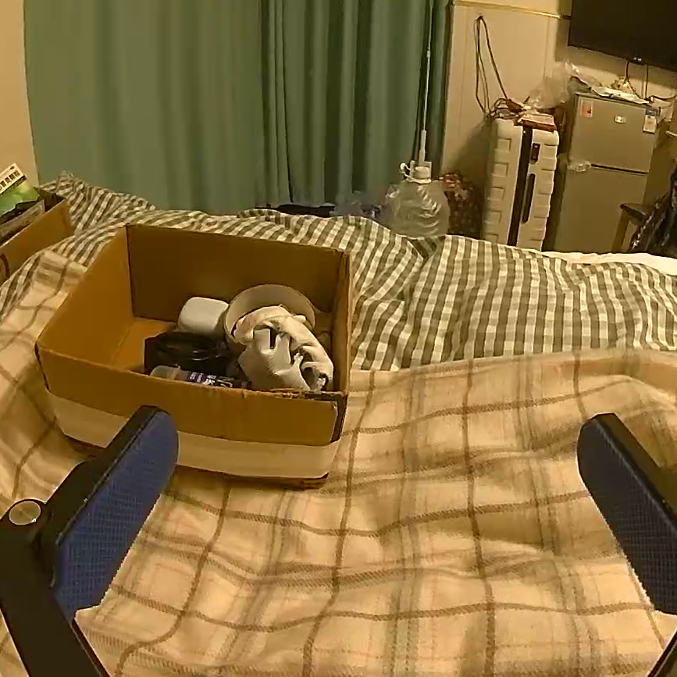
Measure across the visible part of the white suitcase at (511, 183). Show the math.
Physical size ≈ 28.0 cm
Edges: (487, 180), (553, 188)
Apparent size = √((553 - 487)² + (188 - 180)²) = 66 px
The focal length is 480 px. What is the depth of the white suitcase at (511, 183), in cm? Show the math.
Depth = focal length · physical size / apparent size = 480 · 28.0 / 66 = 203.6 cm
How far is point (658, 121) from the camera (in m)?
1.88
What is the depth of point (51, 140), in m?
0.90
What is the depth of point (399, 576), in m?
0.25
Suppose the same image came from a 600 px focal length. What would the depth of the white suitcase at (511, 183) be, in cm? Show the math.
Depth = focal length · physical size / apparent size = 600 · 28.0 / 66 = 254.5 cm
